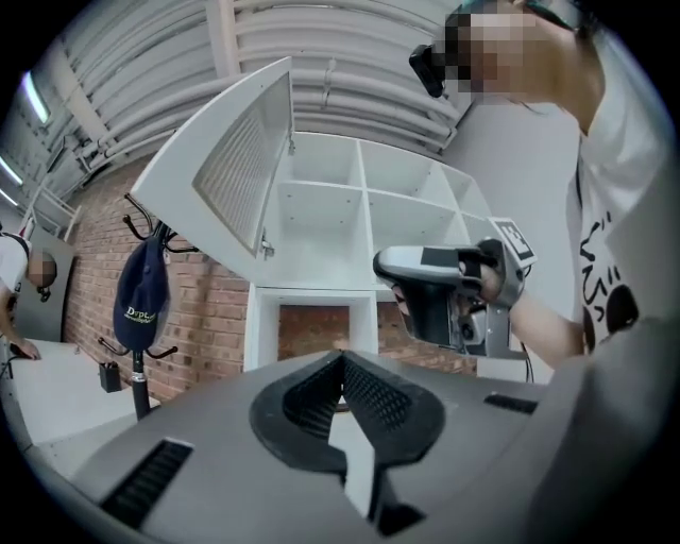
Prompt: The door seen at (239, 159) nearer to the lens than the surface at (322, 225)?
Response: yes

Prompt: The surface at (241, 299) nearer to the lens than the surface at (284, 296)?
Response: no

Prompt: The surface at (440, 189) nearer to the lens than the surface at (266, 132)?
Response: no

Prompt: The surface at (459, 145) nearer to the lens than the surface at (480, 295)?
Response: no

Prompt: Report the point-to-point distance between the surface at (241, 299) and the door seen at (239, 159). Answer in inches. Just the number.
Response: 22.3

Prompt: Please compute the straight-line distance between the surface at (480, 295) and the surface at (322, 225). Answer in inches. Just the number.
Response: 24.1

